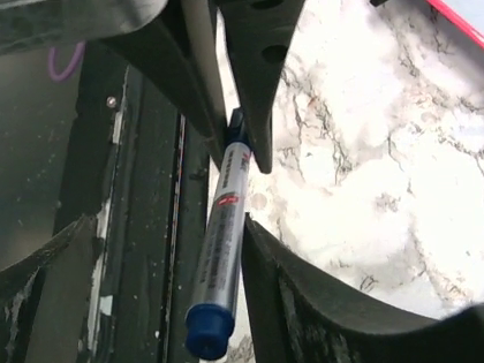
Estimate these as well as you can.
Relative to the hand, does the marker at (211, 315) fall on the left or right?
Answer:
Right.
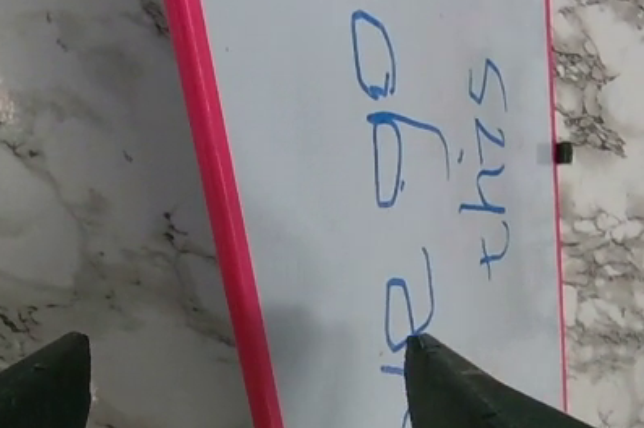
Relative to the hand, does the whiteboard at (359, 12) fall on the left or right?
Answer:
Right.
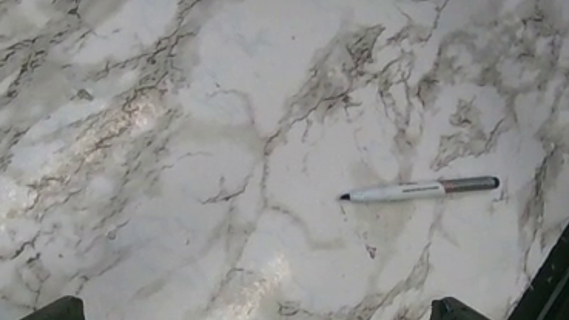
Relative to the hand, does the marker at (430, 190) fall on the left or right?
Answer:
Right.
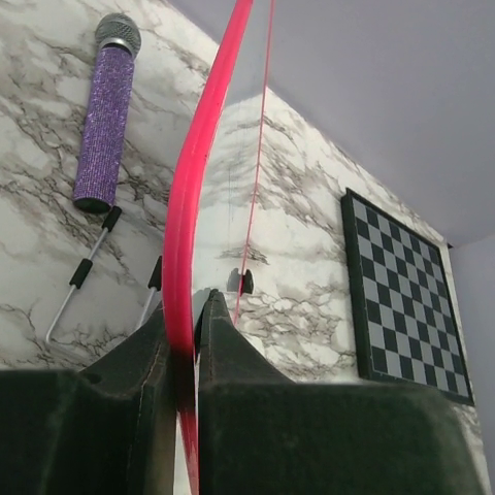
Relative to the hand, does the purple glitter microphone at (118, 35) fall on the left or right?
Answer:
Left.
